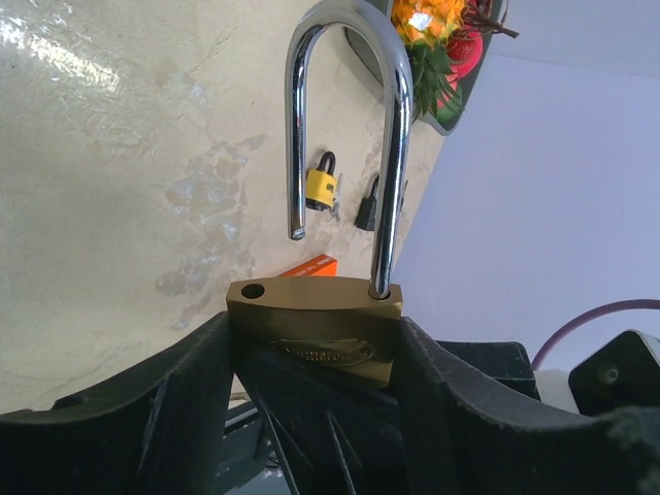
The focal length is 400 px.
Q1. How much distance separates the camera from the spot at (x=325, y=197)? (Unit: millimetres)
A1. Around 466 mm

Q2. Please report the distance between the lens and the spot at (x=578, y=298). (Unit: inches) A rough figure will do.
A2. Around 30 in

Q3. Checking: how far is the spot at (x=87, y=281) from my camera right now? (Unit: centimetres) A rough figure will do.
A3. Around 29 cm

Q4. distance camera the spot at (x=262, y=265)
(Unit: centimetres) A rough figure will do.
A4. Around 46 cm

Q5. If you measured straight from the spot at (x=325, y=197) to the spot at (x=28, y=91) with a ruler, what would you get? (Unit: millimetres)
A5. Around 294 mm

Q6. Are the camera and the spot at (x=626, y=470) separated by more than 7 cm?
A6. No

